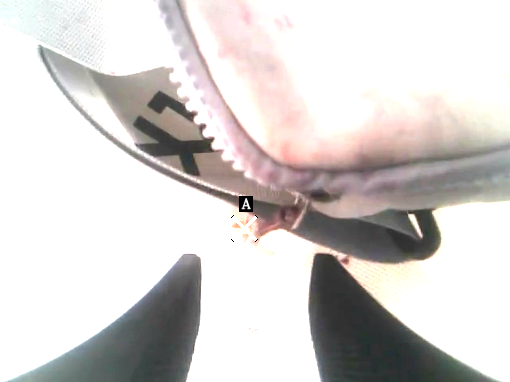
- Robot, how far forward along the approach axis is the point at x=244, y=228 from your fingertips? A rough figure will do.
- 2 in.
